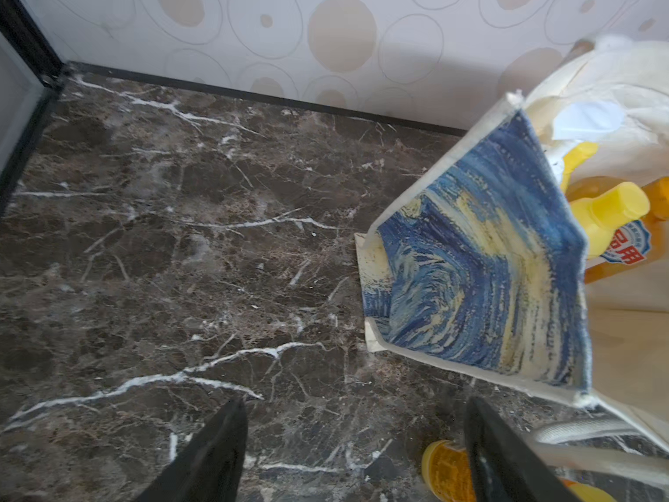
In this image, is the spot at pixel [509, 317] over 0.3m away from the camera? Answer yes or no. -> no
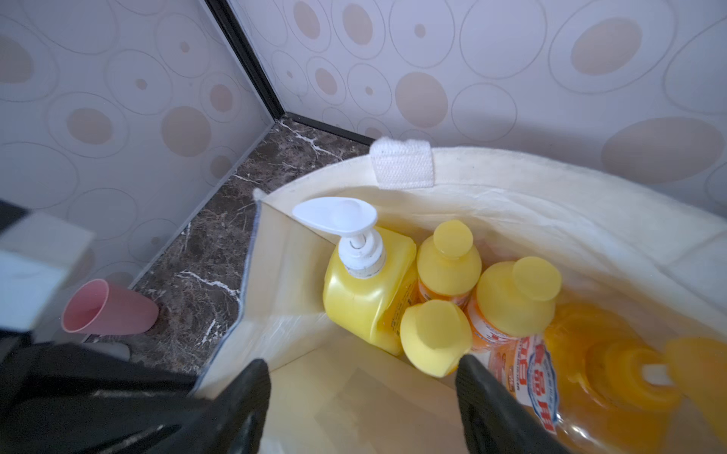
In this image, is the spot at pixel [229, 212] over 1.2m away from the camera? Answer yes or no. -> no
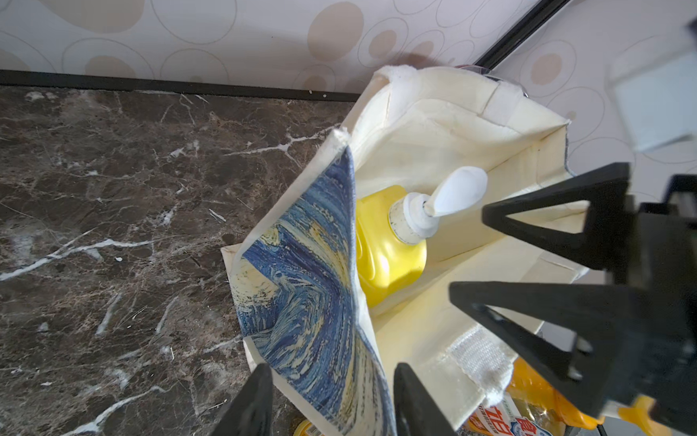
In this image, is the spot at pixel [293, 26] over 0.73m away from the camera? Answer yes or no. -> no
